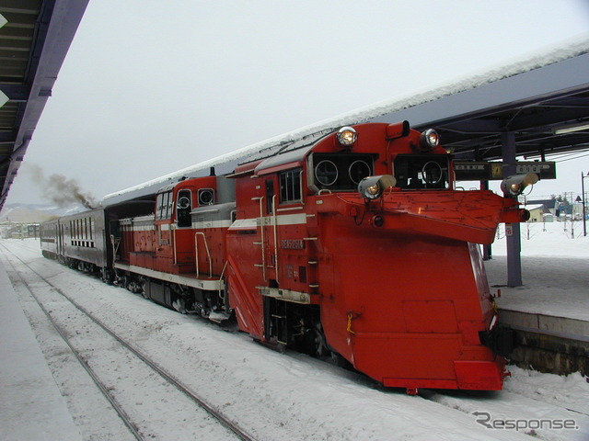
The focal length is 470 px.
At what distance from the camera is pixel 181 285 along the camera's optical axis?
1211 cm

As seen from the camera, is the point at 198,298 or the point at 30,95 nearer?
the point at 30,95

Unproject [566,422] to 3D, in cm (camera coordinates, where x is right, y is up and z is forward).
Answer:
(299, -222, 511)

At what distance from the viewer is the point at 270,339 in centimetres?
786

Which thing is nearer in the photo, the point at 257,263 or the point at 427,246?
the point at 427,246

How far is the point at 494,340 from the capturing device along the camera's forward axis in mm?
5590

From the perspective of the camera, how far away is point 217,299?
34.7 feet

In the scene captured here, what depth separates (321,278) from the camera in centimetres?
646

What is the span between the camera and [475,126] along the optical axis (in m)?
10.0

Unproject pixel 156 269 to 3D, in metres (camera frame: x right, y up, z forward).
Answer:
(-3.83, -1.37, 12.95)

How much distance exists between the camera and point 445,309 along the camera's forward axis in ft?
18.5

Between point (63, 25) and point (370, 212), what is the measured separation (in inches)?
194

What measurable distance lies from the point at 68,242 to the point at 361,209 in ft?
86.0

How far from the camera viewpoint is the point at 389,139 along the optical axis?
21.9 ft

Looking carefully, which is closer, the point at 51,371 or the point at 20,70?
the point at 51,371

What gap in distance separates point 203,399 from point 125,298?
1048 cm

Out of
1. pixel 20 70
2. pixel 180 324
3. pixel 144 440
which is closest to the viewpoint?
pixel 144 440

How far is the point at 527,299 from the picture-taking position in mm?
8102

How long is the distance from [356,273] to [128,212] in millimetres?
14736

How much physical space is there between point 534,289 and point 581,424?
445 cm

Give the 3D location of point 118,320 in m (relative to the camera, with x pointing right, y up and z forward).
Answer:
(-4.53, -2.56, 11.95)

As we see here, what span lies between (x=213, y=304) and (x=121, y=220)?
9245 mm

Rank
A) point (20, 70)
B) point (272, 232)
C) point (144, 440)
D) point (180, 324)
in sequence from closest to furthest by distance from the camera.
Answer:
point (144, 440)
point (272, 232)
point (20, 70)
point (180, 324)
